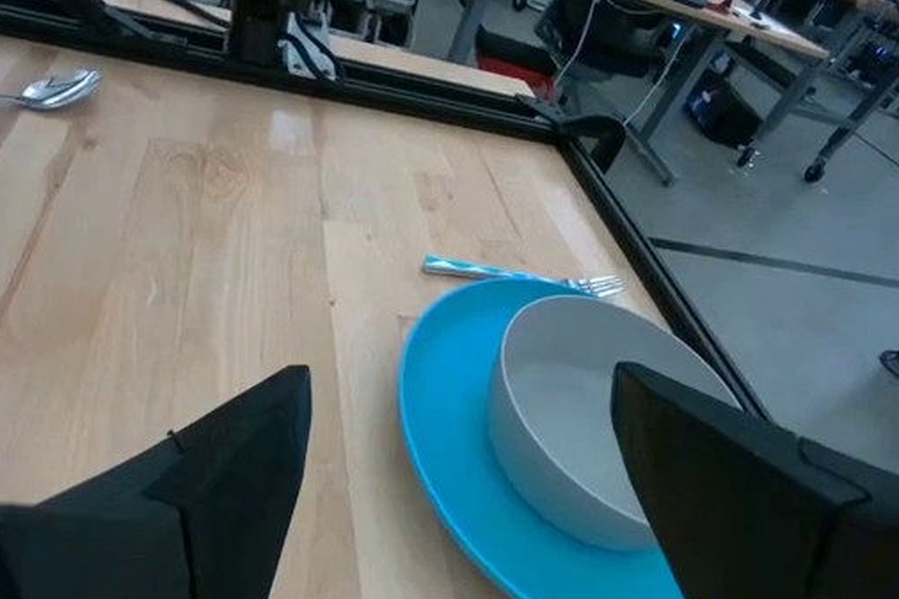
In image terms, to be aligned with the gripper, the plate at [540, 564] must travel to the left.
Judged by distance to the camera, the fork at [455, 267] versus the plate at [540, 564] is farther.
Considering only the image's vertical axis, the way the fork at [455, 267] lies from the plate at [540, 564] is up.
